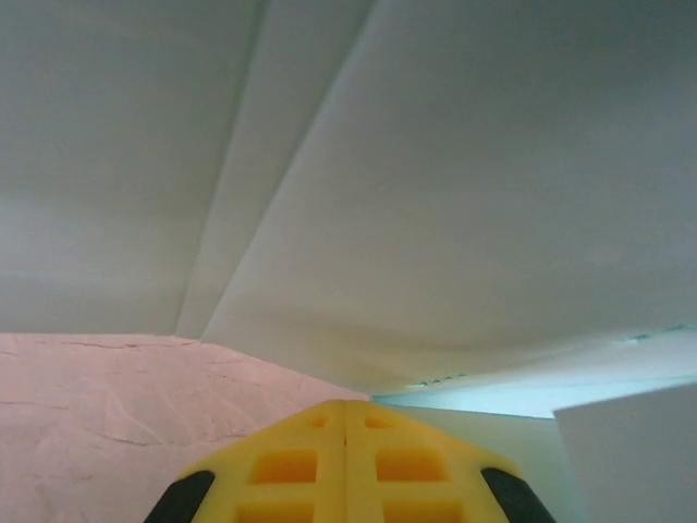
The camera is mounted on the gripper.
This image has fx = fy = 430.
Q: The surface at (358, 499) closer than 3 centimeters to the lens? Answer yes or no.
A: no
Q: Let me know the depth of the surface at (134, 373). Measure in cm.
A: around 10.8 centimeters
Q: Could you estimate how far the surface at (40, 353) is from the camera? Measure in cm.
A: around 10.2 centimeters
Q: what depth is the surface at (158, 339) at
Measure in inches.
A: around 4.4 inches
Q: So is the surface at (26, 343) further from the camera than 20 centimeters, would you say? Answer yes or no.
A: no
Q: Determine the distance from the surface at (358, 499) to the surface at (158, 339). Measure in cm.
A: around 7.5 centimeters
